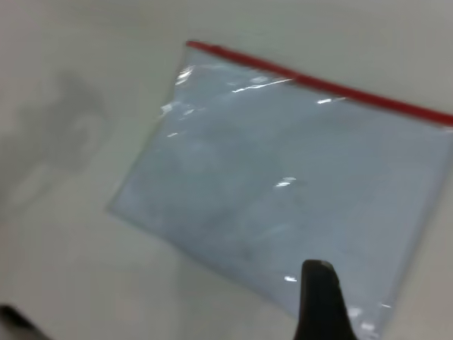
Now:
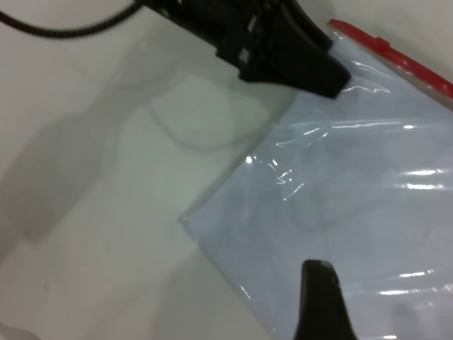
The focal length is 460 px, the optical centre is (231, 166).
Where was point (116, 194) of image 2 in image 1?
[65, 182]
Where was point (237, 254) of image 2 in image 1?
[165, 207]
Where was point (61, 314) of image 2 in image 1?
[26, 283]
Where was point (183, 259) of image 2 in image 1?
[124, 219]
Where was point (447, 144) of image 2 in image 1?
[301, 105]
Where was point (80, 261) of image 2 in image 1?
[39, 239]
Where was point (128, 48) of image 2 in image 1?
[66, 71]
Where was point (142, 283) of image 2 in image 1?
[92, 244]
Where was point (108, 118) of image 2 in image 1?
[53, 127]
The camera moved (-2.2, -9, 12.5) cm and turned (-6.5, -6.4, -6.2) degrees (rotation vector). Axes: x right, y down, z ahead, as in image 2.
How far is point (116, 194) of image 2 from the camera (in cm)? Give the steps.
Same point in image 1: (65, 182)
Lens distortion: small
Corrected for the turn = (65, 182) rotated by (6.5, 6.4, 6.2) degrees = (122, 115)
Shift in y = 115 - 194 = -79 px
Pixels from centre = 115 - 166 = -51 px
Depth = (focal length * move down - pixels from centre * move ahead) / shift = (460 * (-9) - (-51) * 12.5) / (-79) = (-4140 - (-637.5)) / (-79) = -3502.5 / (-79) = 44.3 cm
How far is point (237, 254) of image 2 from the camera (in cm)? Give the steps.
Same point in image 1: (165, 207)
Lens distortion: small
Corrected for the turn = (165, 207) rotated by (6.5, 6.4, 6.2) degrees = (216, 150)
Shift in y = 150 - 254 = -104 px
Pixels from centre = 150 - 166 = -16 px
Depth = (focal length * move down - pixels from centre * move ahead) / shift = (460 * (-9) - (-16) * 12.5) / (-104) = (-4140 - (-200)) / (-104) = -3940 / (-104) = 37.9 cm
